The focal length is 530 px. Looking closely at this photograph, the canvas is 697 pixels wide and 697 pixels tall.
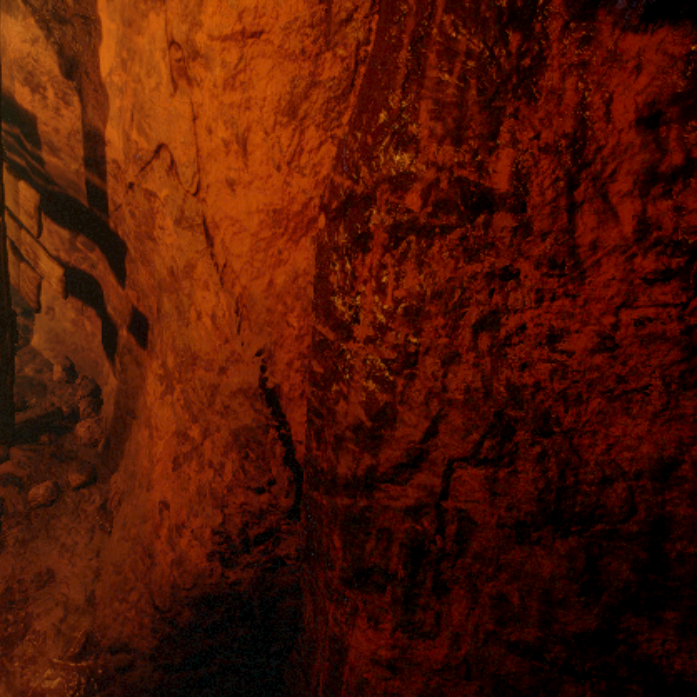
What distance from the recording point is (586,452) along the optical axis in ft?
4.44

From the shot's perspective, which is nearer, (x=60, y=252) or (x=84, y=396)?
(x=60, y=252)

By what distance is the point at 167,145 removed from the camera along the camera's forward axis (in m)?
2.48

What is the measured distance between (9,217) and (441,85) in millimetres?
2903

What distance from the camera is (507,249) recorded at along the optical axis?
52.5 inches

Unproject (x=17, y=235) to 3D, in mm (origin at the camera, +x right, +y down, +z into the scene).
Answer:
(-2004, -678, 3069)

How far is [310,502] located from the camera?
6.70 feet

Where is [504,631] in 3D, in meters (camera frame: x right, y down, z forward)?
(0.44, 0.82, 1.56)

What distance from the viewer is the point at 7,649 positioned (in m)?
2.76

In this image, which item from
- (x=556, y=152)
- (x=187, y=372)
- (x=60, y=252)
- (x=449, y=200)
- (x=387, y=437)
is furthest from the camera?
(x=60, y=252)

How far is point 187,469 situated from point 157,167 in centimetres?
153

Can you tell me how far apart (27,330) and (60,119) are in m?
2.49

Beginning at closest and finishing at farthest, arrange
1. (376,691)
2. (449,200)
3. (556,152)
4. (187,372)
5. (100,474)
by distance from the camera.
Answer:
(556,152), (449,200), (376,691), (187,372), (100,474)

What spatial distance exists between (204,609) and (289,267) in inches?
67.5

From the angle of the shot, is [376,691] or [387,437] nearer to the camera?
[387,437]

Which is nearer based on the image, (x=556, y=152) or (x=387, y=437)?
(x=556, y=152)

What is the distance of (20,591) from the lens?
302 cm

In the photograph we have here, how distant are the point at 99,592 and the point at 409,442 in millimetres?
2439

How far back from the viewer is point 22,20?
3.08 m

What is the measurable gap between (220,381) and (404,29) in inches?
61.6

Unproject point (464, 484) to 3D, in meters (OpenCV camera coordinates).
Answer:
(0.32, 0.38, 1.53)

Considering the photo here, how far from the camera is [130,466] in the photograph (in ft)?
11.0

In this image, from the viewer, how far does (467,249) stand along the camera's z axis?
1.40 metres
